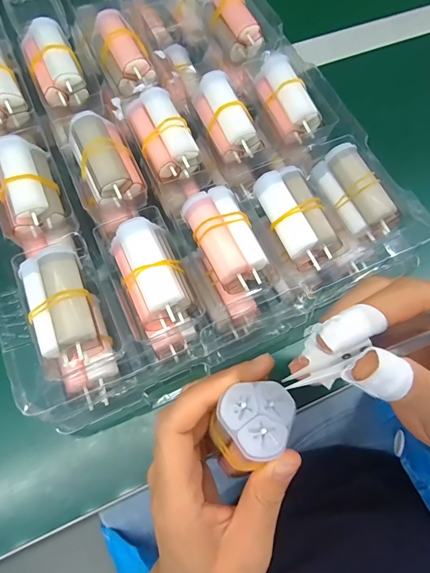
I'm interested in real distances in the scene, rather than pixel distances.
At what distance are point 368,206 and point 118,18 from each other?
25.0 cm

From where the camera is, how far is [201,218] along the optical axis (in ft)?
0.75

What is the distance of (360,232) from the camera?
244 millimetres

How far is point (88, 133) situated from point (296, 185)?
0.488ft

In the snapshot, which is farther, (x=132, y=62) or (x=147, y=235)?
(x=132, y=62)

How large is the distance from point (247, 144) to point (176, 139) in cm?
5.4

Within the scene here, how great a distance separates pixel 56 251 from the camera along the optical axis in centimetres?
21.4

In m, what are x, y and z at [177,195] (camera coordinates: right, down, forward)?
(-0.029, -0.070, 0.274)

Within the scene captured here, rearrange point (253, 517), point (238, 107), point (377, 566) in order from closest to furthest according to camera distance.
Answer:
point (253, 517)
point (377, 566)
point (238, 107)

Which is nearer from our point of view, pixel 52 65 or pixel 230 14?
pixel 52 65

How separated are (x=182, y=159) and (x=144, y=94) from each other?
0.06 metres

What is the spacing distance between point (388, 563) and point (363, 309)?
0.15 meters

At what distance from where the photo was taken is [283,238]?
23.5 centimetres

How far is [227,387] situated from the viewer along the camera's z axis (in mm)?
175

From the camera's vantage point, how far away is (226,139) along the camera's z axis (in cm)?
26.2

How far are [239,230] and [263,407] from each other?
108mm

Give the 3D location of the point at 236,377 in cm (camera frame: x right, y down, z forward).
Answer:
(1.1, 4.6, 18.0)

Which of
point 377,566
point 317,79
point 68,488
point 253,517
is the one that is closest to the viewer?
point 253,517

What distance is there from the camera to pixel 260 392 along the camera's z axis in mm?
175

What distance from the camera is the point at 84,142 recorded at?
249 millimetres

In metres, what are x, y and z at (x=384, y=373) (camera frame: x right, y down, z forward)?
(0.064, 0.033, 0.134)

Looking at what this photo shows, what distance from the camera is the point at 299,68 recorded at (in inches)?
11.64

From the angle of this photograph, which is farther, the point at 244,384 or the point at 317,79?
the point at 317,79
